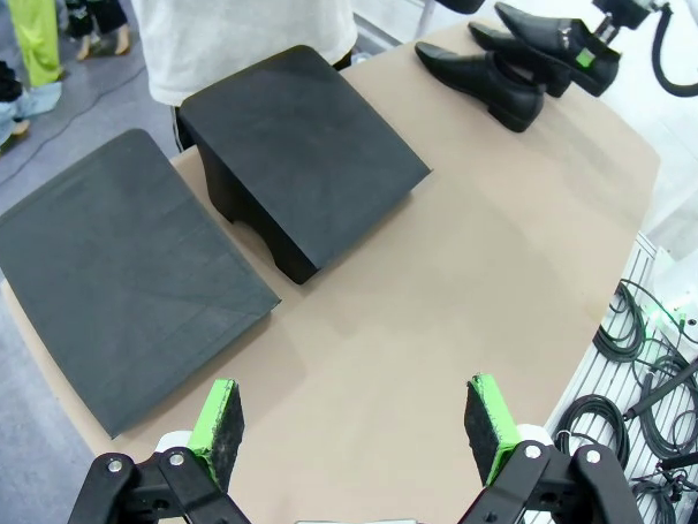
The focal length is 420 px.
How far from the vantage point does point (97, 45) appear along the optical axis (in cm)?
190.1

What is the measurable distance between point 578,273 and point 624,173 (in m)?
0.343

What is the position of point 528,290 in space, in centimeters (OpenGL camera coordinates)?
(24.7, -3.9, -53.7)

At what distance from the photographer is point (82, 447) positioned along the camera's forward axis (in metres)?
1.048

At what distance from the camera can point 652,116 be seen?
1.261 m

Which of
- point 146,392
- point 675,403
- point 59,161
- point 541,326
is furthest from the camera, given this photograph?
point 59,161

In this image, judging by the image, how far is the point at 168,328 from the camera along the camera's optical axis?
1.170 feet

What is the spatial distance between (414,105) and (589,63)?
33.4 centimetres

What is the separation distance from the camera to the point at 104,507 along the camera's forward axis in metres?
0.070

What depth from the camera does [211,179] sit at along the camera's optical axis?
1.560ft

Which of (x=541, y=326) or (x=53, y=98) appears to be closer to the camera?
(x=541, y=326)

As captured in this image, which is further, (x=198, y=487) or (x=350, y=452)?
(x=350, y=452)

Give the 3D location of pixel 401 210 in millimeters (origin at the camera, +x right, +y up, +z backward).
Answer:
(71, 71, -561)

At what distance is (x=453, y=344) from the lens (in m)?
0.480

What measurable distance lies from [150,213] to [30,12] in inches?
80.58

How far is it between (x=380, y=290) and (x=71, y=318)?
342 mm

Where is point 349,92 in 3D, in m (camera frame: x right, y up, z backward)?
(0.001, 0.222, -0.516)

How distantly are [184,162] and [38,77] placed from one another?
2.059m

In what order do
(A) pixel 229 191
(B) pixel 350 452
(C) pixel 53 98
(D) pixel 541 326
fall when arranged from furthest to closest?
1. (C) pixel 53 98
2. (D) pixel 541 326
3. (A) pixel 229 191
4. (B) pixel 350 452

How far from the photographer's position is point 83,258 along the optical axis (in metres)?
0.341

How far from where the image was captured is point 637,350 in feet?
2.241

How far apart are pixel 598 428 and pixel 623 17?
2.266 feet

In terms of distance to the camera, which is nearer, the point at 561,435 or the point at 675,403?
the point at 561,435
